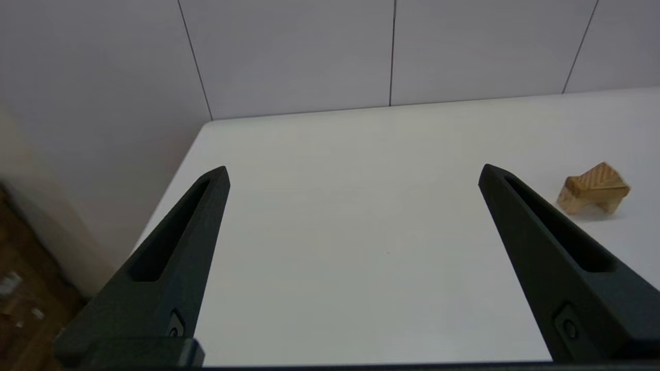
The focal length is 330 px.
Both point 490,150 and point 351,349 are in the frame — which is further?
point 490,150

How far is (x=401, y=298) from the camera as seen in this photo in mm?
350

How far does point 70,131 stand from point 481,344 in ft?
2.938

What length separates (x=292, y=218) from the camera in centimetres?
46.1

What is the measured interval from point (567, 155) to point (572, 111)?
0.197 meters

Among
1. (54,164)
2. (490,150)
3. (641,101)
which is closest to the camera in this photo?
(490,150)

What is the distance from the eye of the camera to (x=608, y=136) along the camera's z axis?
60.5cm

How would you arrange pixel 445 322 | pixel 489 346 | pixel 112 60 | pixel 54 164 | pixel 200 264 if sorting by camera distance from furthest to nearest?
pixel 54 164
pixel 112 60
pixel 445 322
pixel 489 346
pixel 200 264

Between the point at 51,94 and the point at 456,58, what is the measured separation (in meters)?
0.855

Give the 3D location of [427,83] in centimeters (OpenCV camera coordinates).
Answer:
(20.4, -23.5, 73.2)

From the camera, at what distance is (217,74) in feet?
2.255

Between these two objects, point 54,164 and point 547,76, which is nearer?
point 547,76

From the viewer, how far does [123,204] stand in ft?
2.874

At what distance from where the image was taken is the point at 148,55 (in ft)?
2.153

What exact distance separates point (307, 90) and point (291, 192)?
30.8 centimetres

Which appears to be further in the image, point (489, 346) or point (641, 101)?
point (641, 101)

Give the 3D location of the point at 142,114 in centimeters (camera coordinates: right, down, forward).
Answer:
(-42.5, -16.7, 72.9)

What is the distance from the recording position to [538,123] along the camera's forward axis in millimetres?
654

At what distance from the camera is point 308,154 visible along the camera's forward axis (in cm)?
59.9

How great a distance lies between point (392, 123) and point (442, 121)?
10.4 centimetres

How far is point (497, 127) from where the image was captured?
0.650 m

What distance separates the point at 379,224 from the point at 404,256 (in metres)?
0.062

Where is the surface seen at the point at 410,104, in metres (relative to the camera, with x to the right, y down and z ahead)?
(0.171, -0.194, 0.755)
